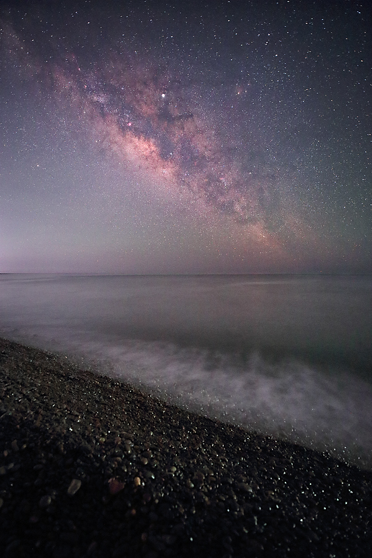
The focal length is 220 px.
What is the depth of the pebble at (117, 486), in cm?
217.2
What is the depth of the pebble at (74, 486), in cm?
212.7
